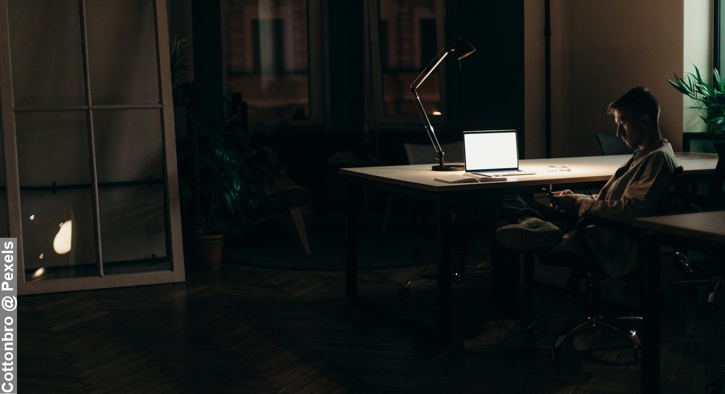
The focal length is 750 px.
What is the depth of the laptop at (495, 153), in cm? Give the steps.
Edge pixels: (463, 132), (536, 173)
Physical size: about 45.8 cm
Size in pixels = sqrt((536 - 463)^2 + (173 - 132)^2) = 84 px
Depth = focal length * physical size / size in pixels = 750 * 45.8 / 84 = 408.9 cm
